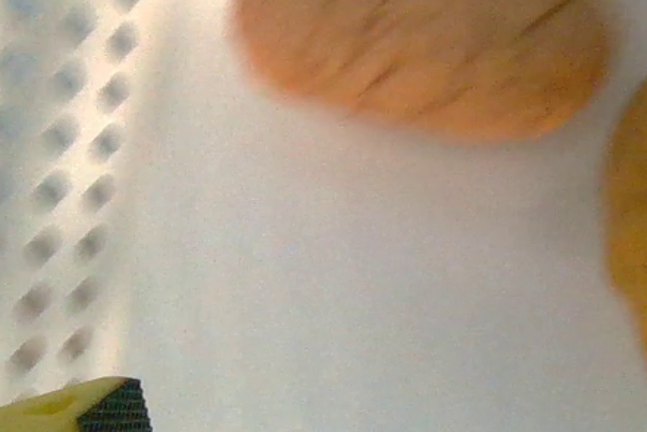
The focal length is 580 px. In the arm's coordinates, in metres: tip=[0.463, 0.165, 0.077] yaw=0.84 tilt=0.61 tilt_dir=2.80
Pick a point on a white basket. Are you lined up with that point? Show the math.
White basket: pixel (373, 332)
Spot straight below the gripper: (460, 345)
Gap right in the image ≈ -0.025 m
Gap up in the image ≈ 0.002 m
Image right, in the arm's axes = (cos(yaw), sin(yaw)) = (cos(0.84), sin(0.84)) = (0.667, 0.745)
Image up, in the arm's axes = (-sin(yaw), cos(yaw)) = (-0.745, 0.667)
Move = gap right × image right + gap up × image up = -0.025 × (0.667, 0.745) + 0.002 × (-0.745, 0.667) = (-0.018, -0.017) m
Goal = tip + move = (0.463, 0.165) + (-0.018, -0.017) = (0.445, 0.148) m
Distance to move = √((-0.018)² + (-0.017)²) = 0.025 m
Lined up (within 0.02 m)? 0.025 ≥ 0.02, so no
